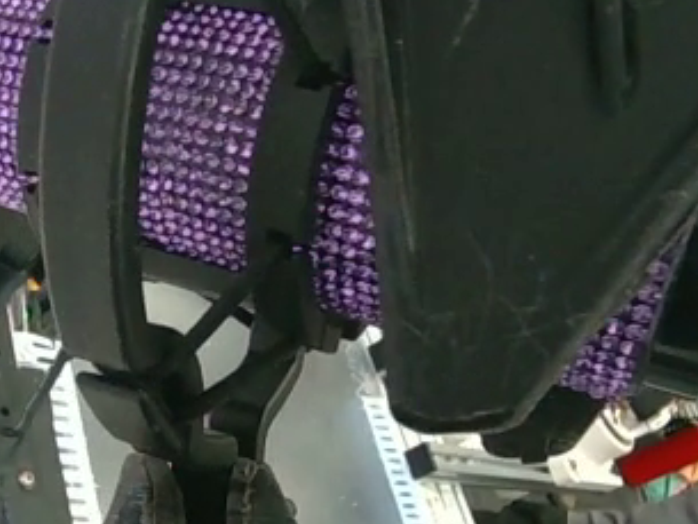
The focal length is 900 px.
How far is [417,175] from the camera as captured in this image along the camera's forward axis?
0.309 feet

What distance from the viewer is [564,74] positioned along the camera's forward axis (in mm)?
92

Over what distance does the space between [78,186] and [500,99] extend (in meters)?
0.046

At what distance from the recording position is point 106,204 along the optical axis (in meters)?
0.099

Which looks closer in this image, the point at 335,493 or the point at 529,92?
the point at 529,92

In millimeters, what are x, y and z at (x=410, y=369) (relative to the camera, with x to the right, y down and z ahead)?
(6, 11, 92)

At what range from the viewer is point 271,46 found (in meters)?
0.111

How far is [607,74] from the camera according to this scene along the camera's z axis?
3.54 inches

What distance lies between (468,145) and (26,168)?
0.205ft

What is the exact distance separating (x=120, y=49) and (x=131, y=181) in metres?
0.014

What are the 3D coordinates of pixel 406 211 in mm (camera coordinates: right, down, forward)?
(6, -5, 94)

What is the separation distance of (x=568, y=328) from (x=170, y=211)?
0.170 ft

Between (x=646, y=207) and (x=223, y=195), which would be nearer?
(x=646, y=207)

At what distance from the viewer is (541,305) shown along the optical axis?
0.294 ft

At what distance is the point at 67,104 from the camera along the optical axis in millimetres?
100

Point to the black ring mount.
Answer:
(85, 152)

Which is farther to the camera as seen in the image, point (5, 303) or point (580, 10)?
point (5, 303)

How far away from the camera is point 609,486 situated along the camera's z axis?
110.1 cm
